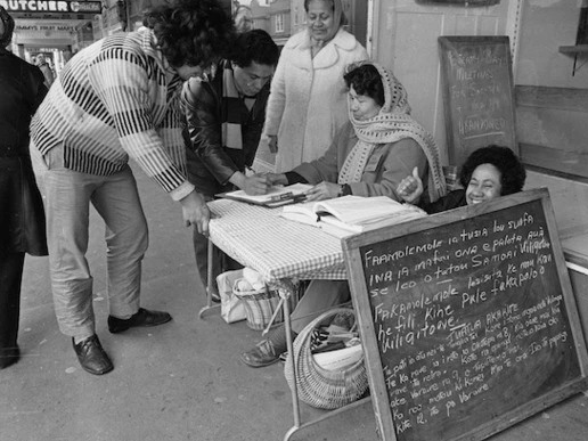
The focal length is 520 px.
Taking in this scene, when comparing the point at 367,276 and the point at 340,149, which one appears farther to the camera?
the point at 340,149

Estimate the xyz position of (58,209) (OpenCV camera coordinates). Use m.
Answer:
(-0.94, -0.05, 2.06)

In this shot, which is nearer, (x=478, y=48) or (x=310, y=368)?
(x=310, y=368)

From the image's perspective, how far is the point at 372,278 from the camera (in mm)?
1466

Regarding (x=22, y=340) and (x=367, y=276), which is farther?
(x=22, y=340)

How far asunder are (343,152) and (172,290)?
1.36 m

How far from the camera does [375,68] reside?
2.19 meters

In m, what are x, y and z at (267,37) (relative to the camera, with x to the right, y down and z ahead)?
(-0.12, -0.84, 2.34)

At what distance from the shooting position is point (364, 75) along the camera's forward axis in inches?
85.9

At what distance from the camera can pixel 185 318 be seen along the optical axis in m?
2.71

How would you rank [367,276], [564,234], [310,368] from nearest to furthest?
1. [367,276]
2. [310,368]
3. [564,234]

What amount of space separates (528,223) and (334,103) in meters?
1.41

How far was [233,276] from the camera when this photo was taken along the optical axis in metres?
2.60

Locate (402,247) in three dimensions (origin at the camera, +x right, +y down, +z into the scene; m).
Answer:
(0.32, 0.08, 1.51)

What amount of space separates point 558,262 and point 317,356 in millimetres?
933

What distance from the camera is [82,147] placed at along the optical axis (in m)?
1.99

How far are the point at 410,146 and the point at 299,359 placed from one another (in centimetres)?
100

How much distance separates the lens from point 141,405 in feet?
6.57

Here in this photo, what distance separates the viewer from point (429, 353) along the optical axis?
1572 millimetres

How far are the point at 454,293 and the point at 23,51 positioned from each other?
29.7 metres

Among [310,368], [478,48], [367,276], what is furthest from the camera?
[478,48]

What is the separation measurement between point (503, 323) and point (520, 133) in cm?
229

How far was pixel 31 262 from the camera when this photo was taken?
3485 millimetres
